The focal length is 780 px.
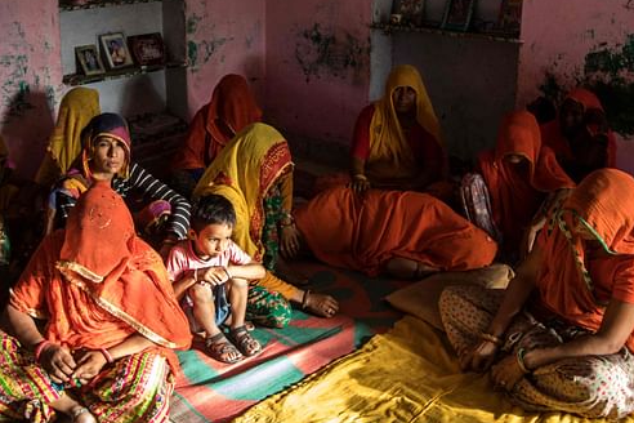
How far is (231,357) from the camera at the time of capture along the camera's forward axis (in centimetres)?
342

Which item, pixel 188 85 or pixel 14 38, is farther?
pixel 188 85

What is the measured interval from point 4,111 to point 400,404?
11.3 ft

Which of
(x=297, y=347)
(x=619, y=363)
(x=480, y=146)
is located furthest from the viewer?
(x=480, y=146)

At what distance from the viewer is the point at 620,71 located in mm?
4735

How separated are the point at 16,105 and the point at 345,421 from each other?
133 inches

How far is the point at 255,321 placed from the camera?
3737 millimetres

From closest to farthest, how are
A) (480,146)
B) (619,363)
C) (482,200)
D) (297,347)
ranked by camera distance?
(619,363) < (297,347) < (482,200) < (480,146)

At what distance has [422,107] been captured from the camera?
197 inches

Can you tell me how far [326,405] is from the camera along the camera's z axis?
3.10 meters

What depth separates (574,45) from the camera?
488cm

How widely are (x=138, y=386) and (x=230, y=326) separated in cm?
79

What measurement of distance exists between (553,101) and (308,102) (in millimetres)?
2190

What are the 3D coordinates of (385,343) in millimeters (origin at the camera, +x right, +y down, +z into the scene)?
(305, 586, 3546)

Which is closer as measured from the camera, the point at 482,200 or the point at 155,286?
the point at 155,286

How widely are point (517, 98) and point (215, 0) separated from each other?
2560mm

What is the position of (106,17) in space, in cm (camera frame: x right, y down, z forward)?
(-165, -152, 598)

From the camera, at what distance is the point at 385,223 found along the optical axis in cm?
430

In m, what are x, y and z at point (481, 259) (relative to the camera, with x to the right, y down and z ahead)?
(0.86, 0.25, 4.19)

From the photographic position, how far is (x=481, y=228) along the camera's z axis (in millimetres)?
4397

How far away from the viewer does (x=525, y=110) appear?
4913 mm

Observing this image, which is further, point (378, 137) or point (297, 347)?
point (378, 137)

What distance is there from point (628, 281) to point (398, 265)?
5.11ft
